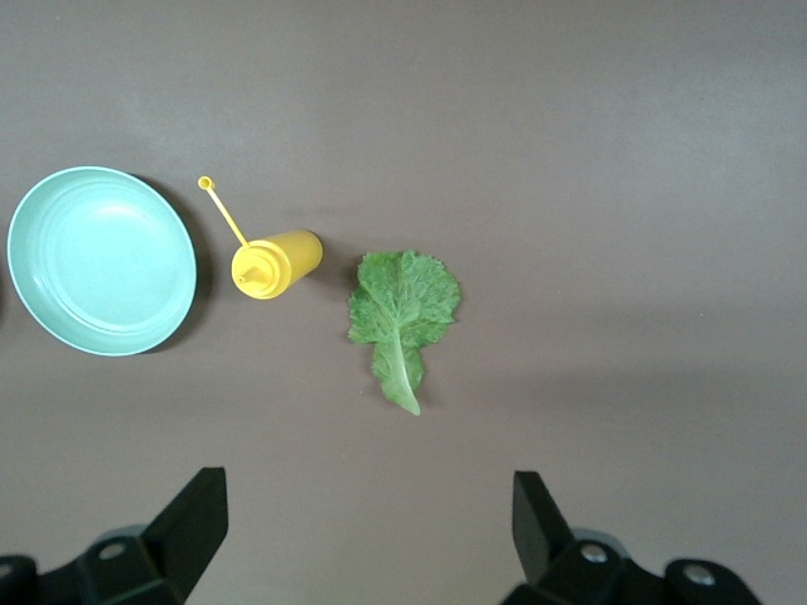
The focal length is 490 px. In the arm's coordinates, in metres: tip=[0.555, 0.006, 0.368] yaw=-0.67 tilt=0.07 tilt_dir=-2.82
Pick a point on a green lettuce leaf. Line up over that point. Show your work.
Green lettuce leaf: at (405, 301)
Going straight down, the gripper lands at: (405, 303)
Gap right in the image: about 0.000 m
Gap up in the image: about 0.002 m
Image right, in the arm's axes = (cos(yaw), sin(yaw)) = (cos(-0.67), sin(-0.67)) = (0.784, -0.621)
Image up, in the arm's axes = (-sin(yaw), cos(yaw)) = (0.621, 0.784)
Move = gap right * image right + gap up * image up = 0.000 * (0.784, -0.621) + 0.002 * (0.621, 0.784) = (0.001, 0.002) m
Goal = tip + move = (0.555, 0.006) + (0.001, 0.002) = (0.556, 0.008) m
Length of the move = sqrt(0.001^2 + 0.002^2) = 0.002 m
Lined up before the move (within 0.02 m)? 0.002 < 0.02, so yes
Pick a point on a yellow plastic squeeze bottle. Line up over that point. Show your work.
Yellow plastic squeeze bottle: at (270, 264)
Going straight down, the gripper lands at: (405, 303)
Gap right in the image: about -0.098 m
Gap up in the image: about 0.055 m
Image right, in the arm's axes = (cos(yaw), sin(yaw)) = (cos(-0.67), sin(-0.67)) = (0.784, -0.621)
Image up, in the arm's axes = (-sin(yaw), cos(yaw)) = (0.621, 0.784)
Move = gap right * image right + gap up * image up = -0.098 * (0.784, -0.621) + 0.055 * (0.621, 0.784) = (-0.043, 0.104) m
Goal = tip + move = (0.555, 0.006) + (-0.043, 0.104) = (0.512, 0.110) m
Length of the move = sqrt((-0.043)^2 + 0.104^2) = 0.113 m
Lined up before the move (within 0.02 m)? 0.113 >= 0.02, so no
